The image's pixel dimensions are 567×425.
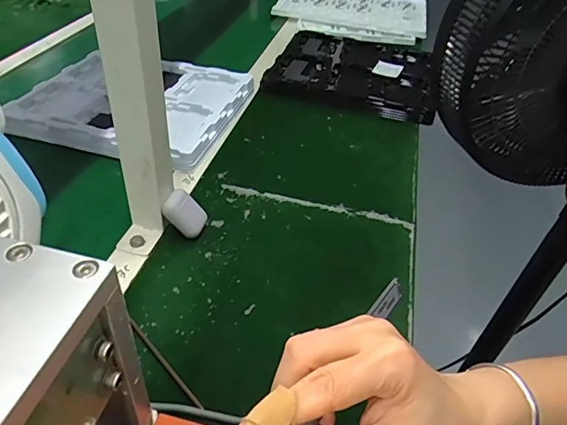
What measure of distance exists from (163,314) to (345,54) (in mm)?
675

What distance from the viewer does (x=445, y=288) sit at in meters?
1.135

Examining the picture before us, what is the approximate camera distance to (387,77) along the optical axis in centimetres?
84.2

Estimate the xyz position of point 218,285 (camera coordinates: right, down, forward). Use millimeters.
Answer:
(-70, 79, 490)

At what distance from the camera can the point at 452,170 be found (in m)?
0.776

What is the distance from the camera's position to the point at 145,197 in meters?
0.507

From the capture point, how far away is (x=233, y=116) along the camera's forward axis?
2.403 feet

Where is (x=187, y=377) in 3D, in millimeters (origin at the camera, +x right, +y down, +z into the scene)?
(-86, 148, 409)

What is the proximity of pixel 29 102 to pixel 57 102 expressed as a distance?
4.4cm

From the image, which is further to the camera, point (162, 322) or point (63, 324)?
point (162, 322)

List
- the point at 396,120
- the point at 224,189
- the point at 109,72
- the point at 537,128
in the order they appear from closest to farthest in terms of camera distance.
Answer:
the point at 109,72 < the point at 537,128 < the point at 224,189 < the point at 396,120

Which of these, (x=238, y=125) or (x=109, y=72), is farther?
(x=238, y=125)

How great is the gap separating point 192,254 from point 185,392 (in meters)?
0.166

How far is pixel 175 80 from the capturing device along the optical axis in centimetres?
80.1

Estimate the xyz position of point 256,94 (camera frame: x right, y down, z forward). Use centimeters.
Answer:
(-4.8, -21.0, 80.9)

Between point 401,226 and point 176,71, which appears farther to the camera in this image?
point 176,71

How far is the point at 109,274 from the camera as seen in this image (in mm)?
185

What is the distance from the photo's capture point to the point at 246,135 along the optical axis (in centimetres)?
71.3

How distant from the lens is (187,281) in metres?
0.492

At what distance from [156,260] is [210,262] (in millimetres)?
59

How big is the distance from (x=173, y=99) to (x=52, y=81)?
215mm

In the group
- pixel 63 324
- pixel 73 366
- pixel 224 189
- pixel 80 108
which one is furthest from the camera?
pixel 80 108

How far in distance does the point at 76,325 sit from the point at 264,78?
28.52 inches
